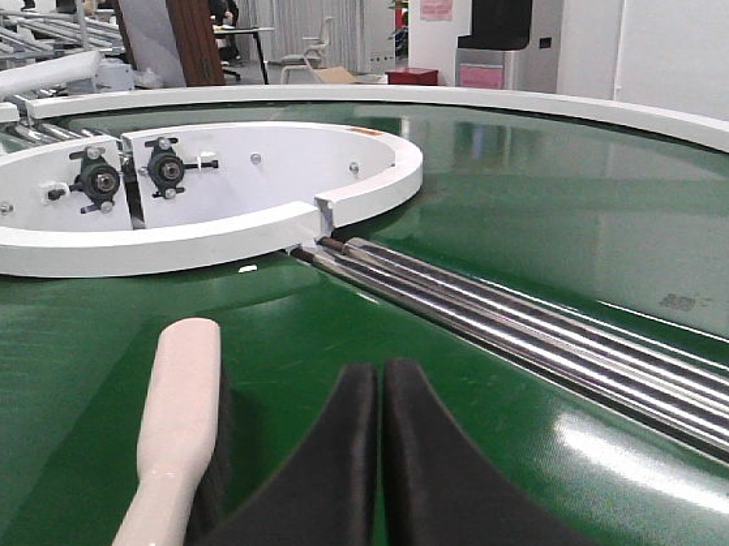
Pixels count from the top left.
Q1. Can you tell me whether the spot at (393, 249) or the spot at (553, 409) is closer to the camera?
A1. the spot at (553, 409)

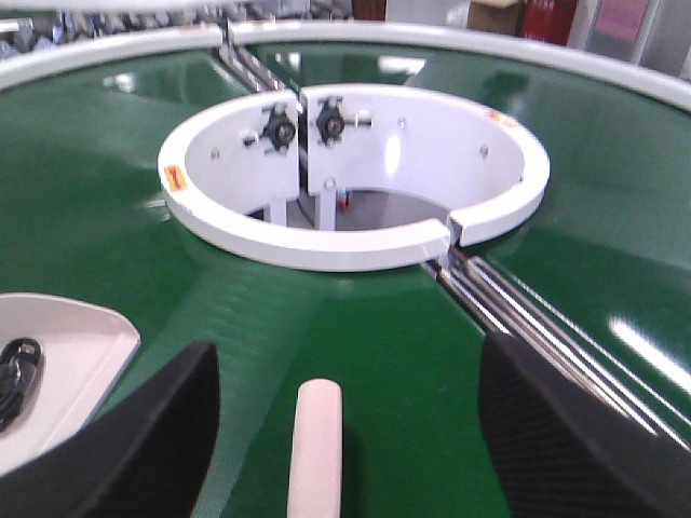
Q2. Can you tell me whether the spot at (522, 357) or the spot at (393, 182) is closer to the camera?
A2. the spot at (522, 357)

